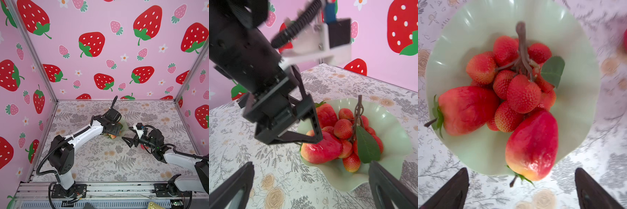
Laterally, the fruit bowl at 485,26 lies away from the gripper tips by 5.0 cm to the left.
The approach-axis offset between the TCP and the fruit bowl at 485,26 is 13.5 cm.
